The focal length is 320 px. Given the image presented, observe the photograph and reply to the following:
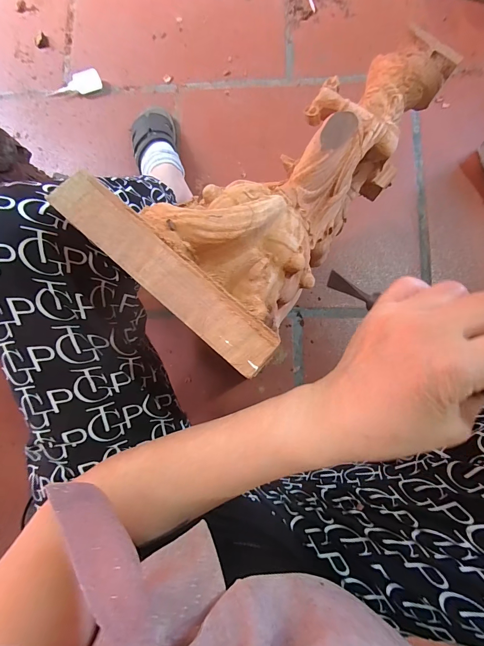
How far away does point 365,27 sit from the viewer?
706 millimetres

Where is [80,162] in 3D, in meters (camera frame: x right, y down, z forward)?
(-0.361, -0.357, 0.716)

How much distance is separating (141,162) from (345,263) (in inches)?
17.89

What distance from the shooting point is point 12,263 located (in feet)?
0.88

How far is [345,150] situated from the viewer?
34.3 cm

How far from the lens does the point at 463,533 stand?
0.26m

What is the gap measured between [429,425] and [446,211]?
25.35 inches

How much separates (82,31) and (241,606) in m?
1.10

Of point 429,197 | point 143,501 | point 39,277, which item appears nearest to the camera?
point 143,501

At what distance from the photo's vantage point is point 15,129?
734 mm

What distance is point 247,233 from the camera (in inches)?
10.54

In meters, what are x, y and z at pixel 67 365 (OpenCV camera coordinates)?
(-0.163, 0.040, 0.301)

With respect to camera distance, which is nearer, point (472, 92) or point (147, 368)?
point (147, 368)

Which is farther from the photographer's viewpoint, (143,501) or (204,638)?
(143,501)

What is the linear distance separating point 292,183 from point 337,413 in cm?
25.7

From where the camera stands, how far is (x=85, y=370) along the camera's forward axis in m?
0.31

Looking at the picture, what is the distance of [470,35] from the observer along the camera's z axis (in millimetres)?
698

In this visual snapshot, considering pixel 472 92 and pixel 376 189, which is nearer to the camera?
pixel 376 189

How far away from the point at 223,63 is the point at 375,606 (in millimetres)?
958

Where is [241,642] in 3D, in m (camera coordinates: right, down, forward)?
(0.000, 0.142, 0.143)

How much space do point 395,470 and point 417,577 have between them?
86mm

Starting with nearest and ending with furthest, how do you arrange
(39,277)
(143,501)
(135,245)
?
1. (143,501)
2. (135,245)
3. (39,277)

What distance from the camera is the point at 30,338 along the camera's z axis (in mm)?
288
